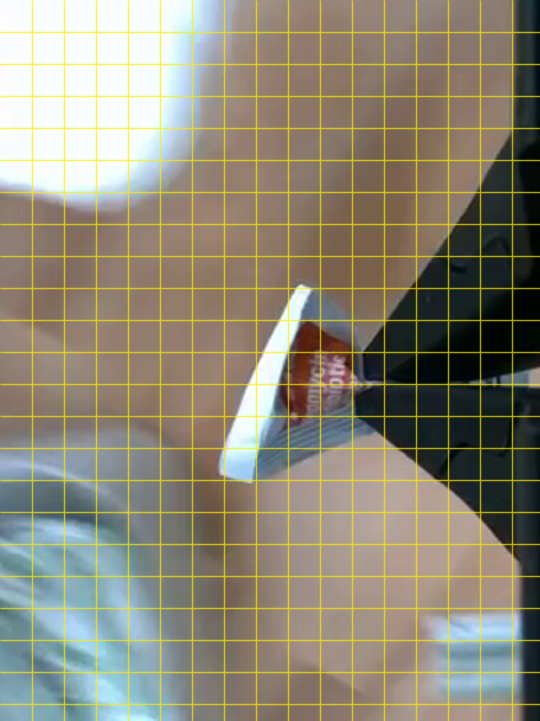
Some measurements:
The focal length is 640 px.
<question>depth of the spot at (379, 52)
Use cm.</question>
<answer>20.6cm</answer>
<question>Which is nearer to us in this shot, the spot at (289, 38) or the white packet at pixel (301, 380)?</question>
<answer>the white packet at pixel (301, 380)</answer>
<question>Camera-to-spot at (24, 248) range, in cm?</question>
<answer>22.3cm</answer>
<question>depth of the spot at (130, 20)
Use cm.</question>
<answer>21.1cm</answer>
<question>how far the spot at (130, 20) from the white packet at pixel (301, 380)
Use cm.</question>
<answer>15.4cm</answer>
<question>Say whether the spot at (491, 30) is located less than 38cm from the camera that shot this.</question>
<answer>yes</answer>
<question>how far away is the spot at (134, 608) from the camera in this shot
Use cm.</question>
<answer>23.2cm</answer>
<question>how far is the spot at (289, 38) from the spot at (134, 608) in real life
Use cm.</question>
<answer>20.1cm</answer>
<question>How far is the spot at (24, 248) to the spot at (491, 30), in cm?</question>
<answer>16.2cm</answer>
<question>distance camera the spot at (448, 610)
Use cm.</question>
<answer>22.1cm</answer>
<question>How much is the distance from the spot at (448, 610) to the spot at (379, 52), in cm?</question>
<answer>18.6cm</answer>
